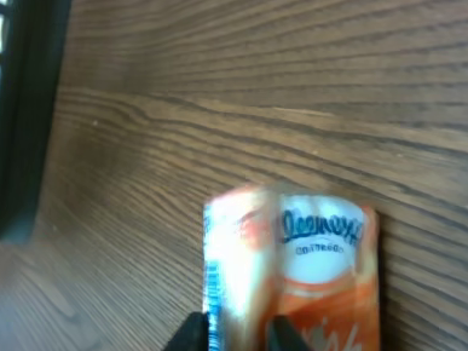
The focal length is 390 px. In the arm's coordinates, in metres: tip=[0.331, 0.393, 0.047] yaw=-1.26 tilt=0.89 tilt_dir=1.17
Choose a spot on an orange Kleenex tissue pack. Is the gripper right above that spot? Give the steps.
Orange Kleenex tissue pack: at (289, 237)
Where the gripper would land: (241, 333)
Gap right in the image ≈ 0.005 m
Gap up in the image ≈ 0.023 m
Image right, in the arm's axes = (cos(yaw), sin(yaw)) = (cos(-1.26), sin(-1.26)) = (0.306, -0.952)
Image up, in the arm's axes = (-sin(yaw), cos(yaw)) = (0.952, 0.306)
Move = gap right · image right + gap up · image up = 0.005 · (0.306, -0.952) + 0.023 · (0.952, 0.306) = (0.023, 0.002) m
Target = tip + move = (0.331, 0.393) + (0.023, 0.002) = (0.354, 0.395) m
Length of the move = √(0.023² + 0.002²) = 0.023 m
Lined up (within 0.02 m)? 0.023 ≥ 0.02, so no
